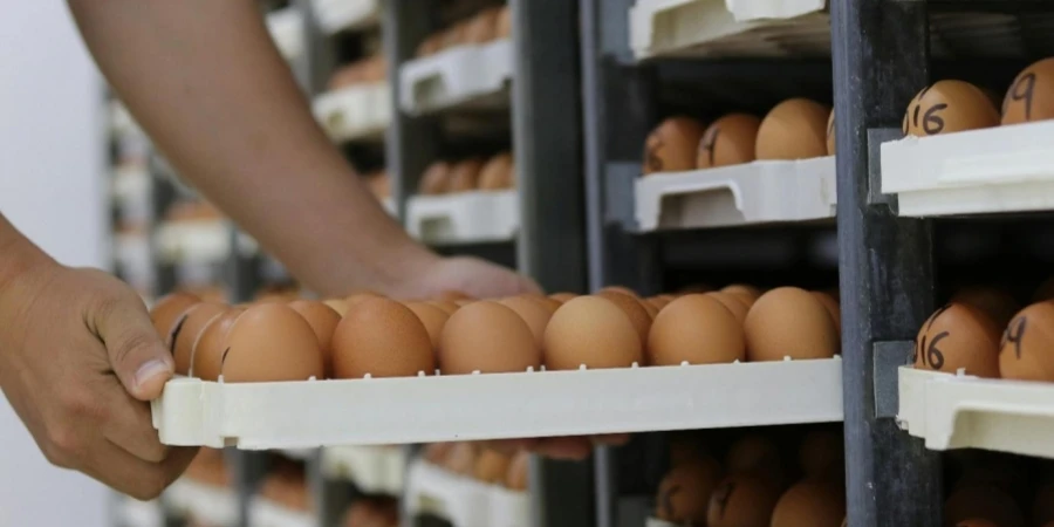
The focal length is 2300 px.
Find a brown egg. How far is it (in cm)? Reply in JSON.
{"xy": [949, 110], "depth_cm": 109.5}
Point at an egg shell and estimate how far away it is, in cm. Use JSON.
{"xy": [271, 347], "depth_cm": 110.0}
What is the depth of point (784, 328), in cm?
118.5
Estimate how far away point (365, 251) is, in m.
1.470
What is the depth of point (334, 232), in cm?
146.2
